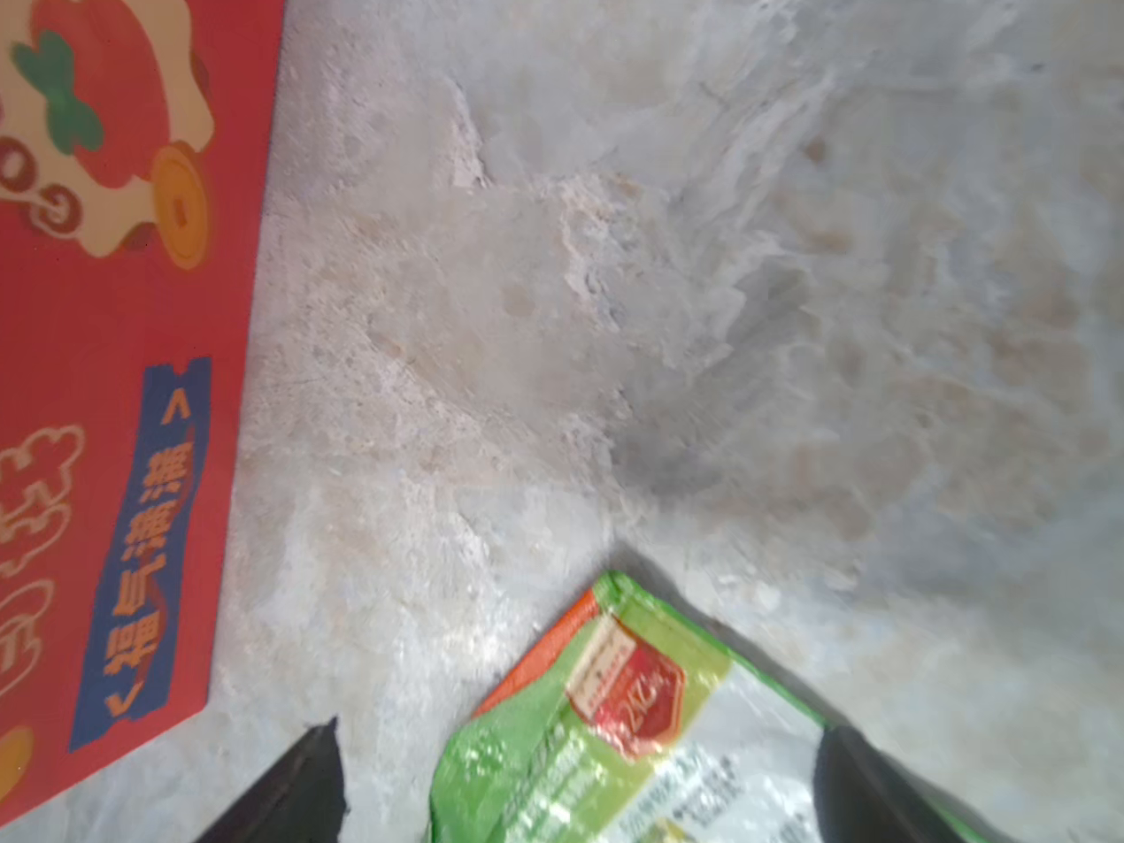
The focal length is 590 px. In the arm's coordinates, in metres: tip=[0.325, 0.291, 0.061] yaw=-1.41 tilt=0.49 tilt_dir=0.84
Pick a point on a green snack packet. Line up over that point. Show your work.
Green snack packet: pixel (623, 828)
Where the gripper would land: (633, 645)
Error right in the image ≈ -0.002 m
Error up in the image ≈ -0.042 m
Image right, in the arm's axes = (cos(yaw), sin(yaw)) = (cos(-1.41), sin(-1.41)) = (0.160, -0.987)
Image up, in the arm's axes = (-sin(yaw), cos(yaw)) = (0.987, 0.160)
Move = error right × image right + error up × image up = -0.002 × (0.160, -0.987) + (-0.042) × (0.987, 0.160) = (-0.042, -0.005) m
Goal = tip + move = (0.325, 0.291) + (-0.042, -0.005) = (0.283, 0.286) m
Length of the move = √((-0.042)² + (-0.005)²) = 0.042 m
Already lined up (within 0.02 m)? 0.042 ≥ 0.02, so no
